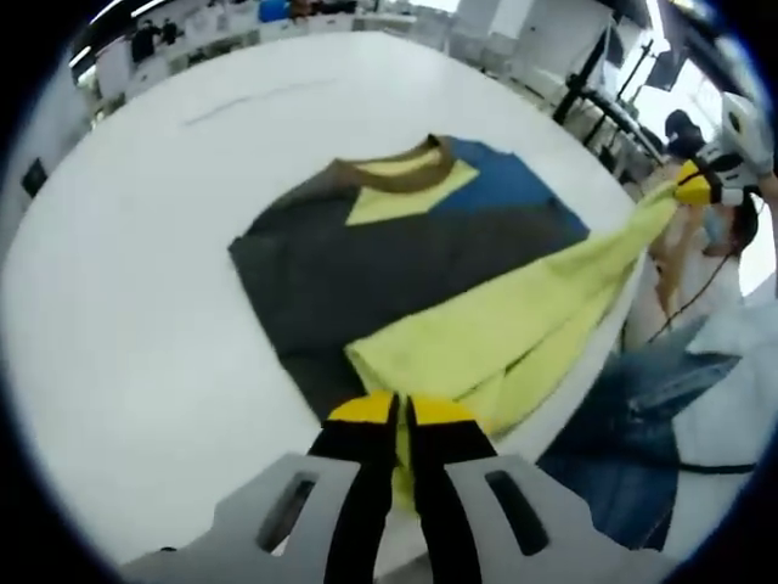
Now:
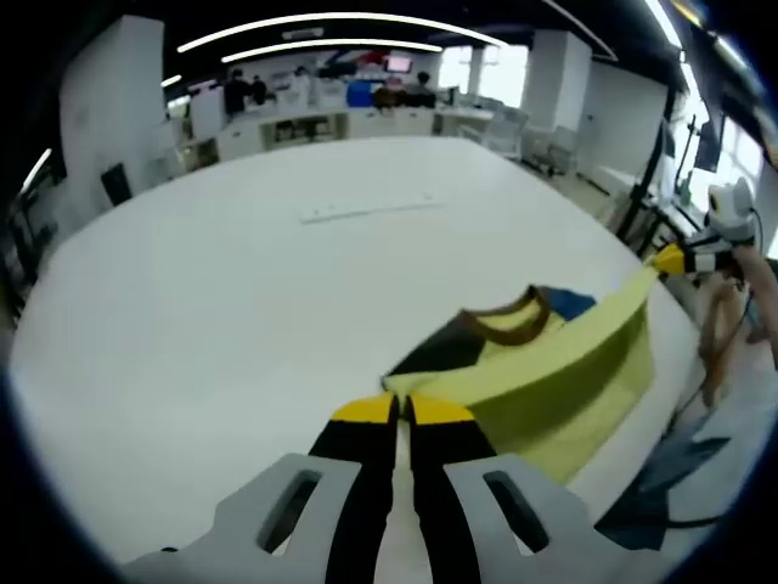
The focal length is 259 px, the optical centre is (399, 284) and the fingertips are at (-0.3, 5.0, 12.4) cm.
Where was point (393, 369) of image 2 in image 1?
[245, 231]
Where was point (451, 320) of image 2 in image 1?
[321, 171]
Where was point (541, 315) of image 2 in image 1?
[443, 162]
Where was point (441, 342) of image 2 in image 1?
[307, 196]
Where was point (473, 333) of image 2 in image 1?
[348, 182]
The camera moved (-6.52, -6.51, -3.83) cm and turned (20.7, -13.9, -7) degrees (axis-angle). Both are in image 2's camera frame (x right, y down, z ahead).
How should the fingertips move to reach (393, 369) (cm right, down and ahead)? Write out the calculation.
Same point in image 1: (245, 231)
Lens distortion: too large to triangulate
Depth ≈ 24.0 cm
Right of the camera ≈ -0.6 cm
Down from the camera ≈ 8.2 cm
From the fingertips = (right, down, depth) − fingertips = (-0.6, 8.2, 24.0) − (-0.3, 5.0, 12.4) = (-0.3, 3.2, 11.6) cm
Is that point where the fingertips would close? no
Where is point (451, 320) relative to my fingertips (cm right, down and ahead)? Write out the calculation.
Same point in image 1: (321, 171)
Lens distortion: too large to triangulate
Depth ≈ 28.6 cm
Right of the camera ≈ 5.9 cm
Down from the camera ≈ 4.1 cm
From the fingertips = (right, down, depth) − fingertips = (5.9, 4.1, 28.6) − (-0.3, 5.0, 12.4) = (6.2, -0.9, 16.2) cm
Is that point where the fingertips would close? no
